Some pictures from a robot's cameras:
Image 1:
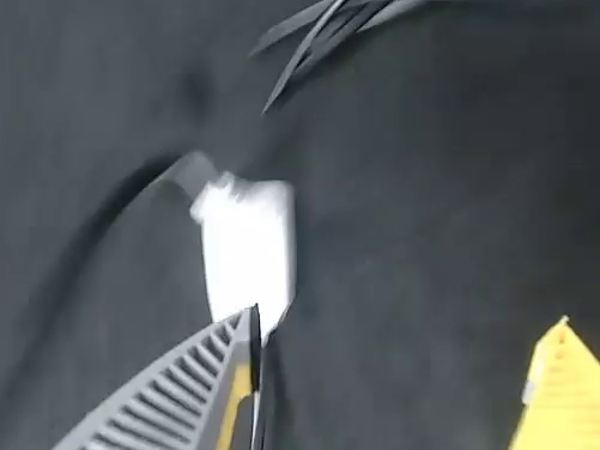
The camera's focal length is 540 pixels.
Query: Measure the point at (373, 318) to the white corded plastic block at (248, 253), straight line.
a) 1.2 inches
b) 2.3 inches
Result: b)
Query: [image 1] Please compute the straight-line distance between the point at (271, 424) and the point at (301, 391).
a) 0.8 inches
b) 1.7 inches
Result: a)
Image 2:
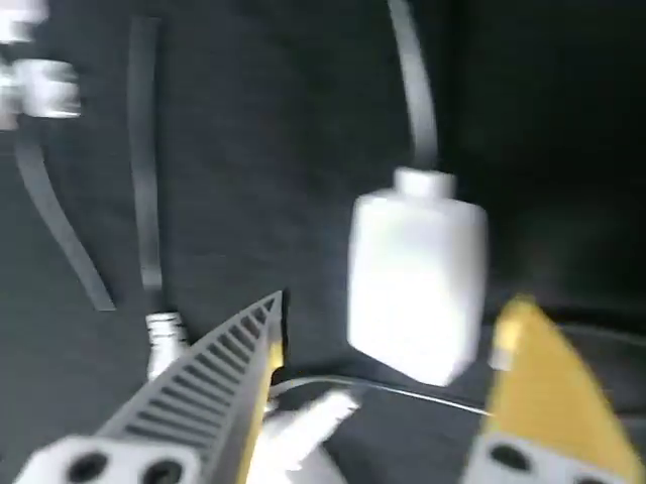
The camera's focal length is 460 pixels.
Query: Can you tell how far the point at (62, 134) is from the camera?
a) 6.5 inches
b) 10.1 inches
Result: b)
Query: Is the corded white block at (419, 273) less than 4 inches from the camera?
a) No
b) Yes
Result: a)
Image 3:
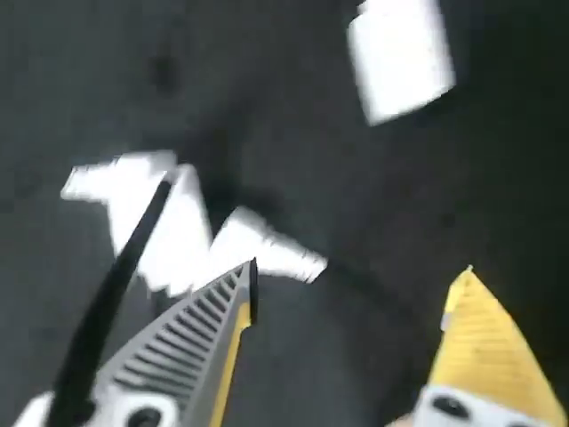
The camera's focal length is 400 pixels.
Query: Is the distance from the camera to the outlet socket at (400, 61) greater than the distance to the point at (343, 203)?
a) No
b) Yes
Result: a)
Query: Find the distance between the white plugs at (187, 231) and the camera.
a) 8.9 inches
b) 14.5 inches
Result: a)
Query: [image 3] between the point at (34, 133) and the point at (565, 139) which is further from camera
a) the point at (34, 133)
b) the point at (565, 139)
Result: a)
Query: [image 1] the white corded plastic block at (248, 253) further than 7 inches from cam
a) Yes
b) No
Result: a)
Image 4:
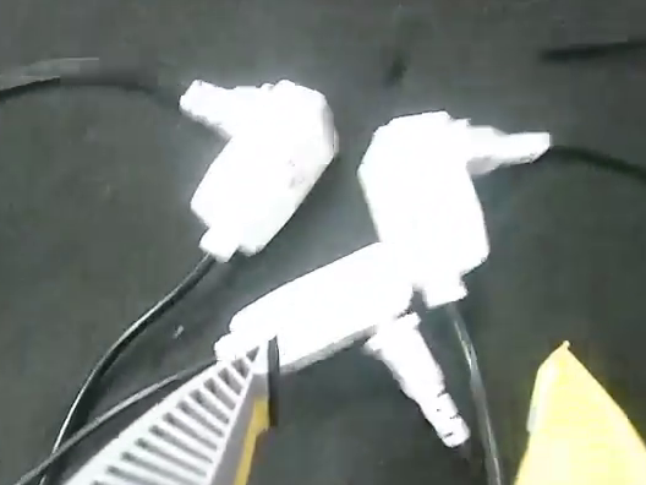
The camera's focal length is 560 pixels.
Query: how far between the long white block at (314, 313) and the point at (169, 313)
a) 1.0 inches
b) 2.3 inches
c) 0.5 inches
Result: b)
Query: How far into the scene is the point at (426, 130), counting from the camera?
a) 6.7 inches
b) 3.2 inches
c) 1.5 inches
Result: a)
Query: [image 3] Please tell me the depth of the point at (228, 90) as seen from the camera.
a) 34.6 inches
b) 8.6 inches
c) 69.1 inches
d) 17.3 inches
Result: b)
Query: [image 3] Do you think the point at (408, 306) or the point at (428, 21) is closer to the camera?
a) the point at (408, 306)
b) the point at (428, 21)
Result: b)
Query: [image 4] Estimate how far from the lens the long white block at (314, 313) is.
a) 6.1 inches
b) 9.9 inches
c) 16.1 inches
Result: a)
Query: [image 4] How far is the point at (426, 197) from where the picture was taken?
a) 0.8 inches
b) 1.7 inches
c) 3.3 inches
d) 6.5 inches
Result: d)
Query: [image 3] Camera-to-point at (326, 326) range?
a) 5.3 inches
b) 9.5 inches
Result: b)
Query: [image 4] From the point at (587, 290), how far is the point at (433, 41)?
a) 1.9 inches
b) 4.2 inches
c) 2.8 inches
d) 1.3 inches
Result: b)
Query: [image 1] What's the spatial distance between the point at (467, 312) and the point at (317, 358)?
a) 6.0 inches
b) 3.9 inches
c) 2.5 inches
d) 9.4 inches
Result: c)
